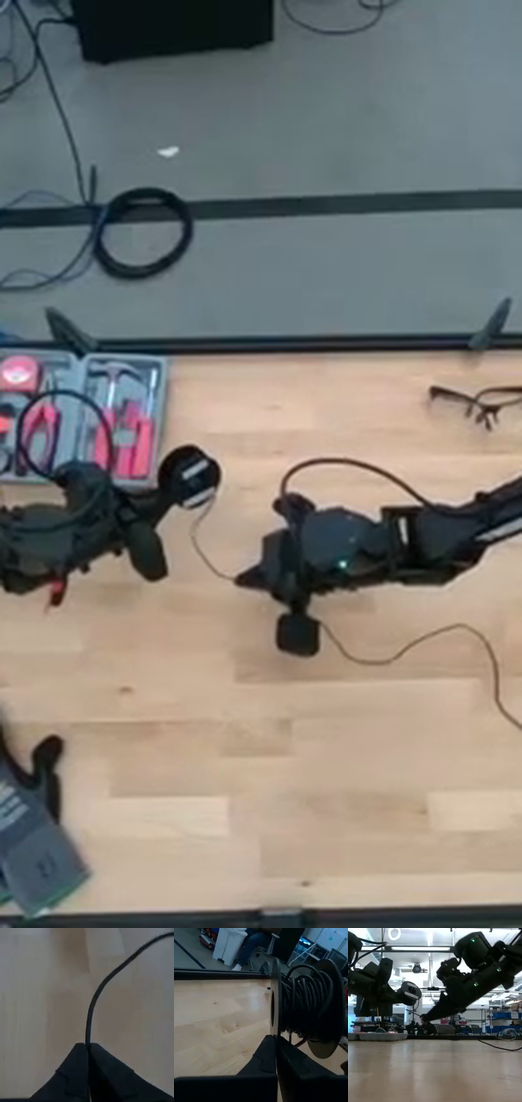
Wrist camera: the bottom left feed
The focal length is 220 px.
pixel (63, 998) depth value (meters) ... 0.209
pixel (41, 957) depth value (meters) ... 0.242
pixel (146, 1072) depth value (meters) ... 0.172
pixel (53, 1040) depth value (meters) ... 0.181
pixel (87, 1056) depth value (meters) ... 0.089
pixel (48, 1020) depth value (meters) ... 0.192
